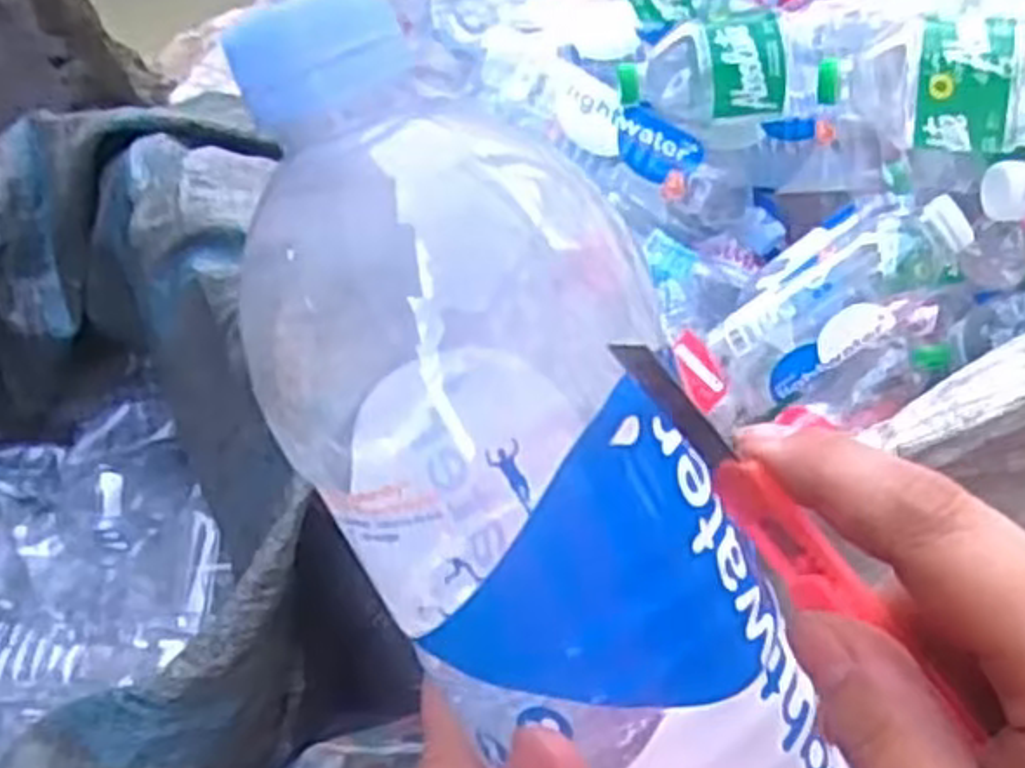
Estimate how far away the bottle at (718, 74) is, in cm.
90.2
